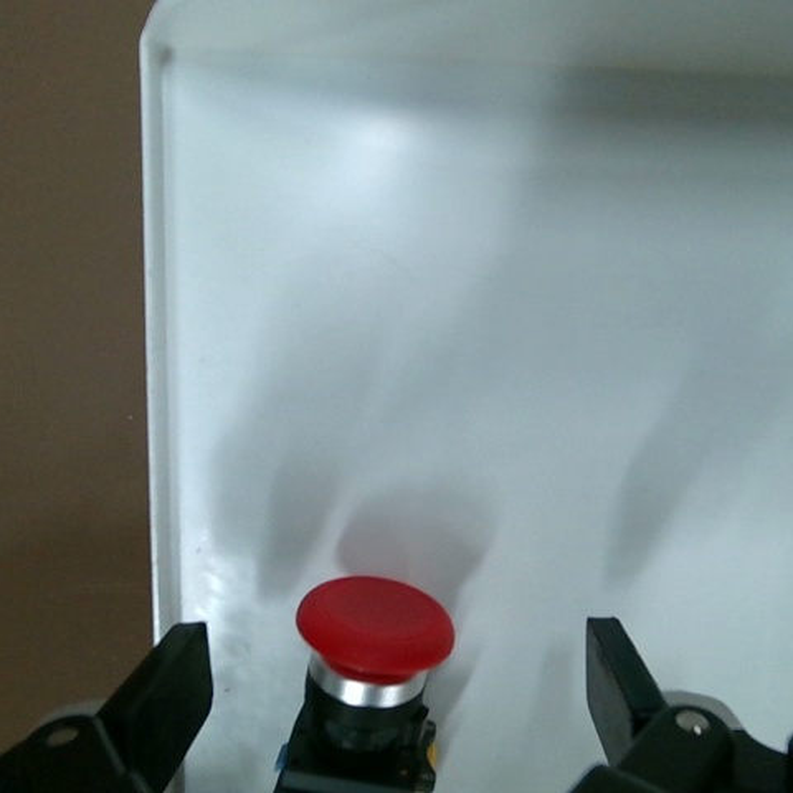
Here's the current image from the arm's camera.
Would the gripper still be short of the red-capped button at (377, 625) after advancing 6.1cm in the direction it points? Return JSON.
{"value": false}
